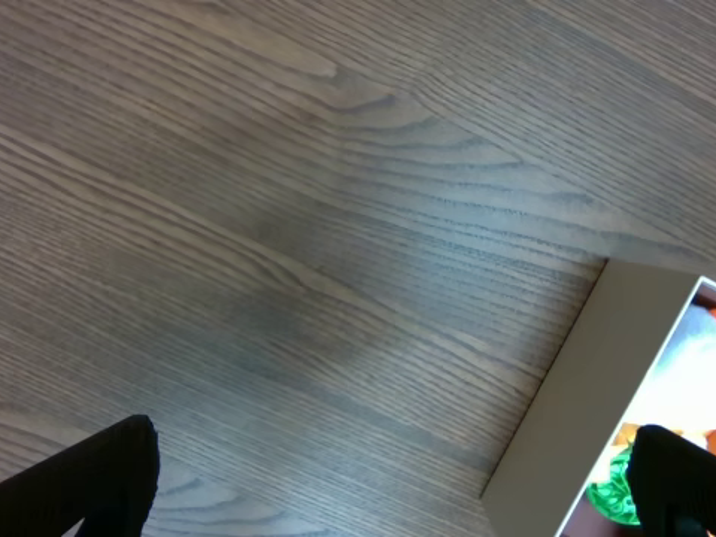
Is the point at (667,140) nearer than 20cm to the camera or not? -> No.
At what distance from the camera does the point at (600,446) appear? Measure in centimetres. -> 23.3
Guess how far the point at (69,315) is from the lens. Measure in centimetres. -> 32.0
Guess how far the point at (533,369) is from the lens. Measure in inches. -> 12.6
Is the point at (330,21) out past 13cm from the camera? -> Yes.
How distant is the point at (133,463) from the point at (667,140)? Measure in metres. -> 0.347
